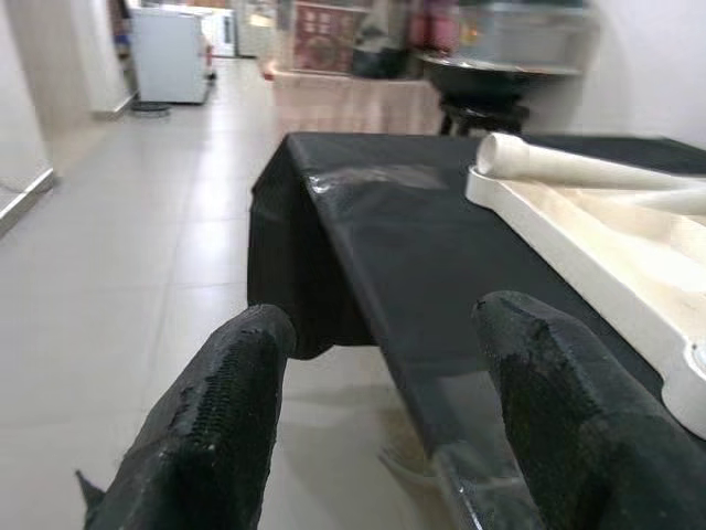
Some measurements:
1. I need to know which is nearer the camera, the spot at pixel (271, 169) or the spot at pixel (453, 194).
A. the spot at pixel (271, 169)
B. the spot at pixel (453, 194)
B.
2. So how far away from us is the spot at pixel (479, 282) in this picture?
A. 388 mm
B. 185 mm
A.
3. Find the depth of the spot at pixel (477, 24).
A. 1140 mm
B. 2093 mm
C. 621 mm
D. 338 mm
A.
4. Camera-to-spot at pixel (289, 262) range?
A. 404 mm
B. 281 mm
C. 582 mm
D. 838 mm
D.
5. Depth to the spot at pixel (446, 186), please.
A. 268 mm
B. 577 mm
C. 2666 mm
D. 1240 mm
B.
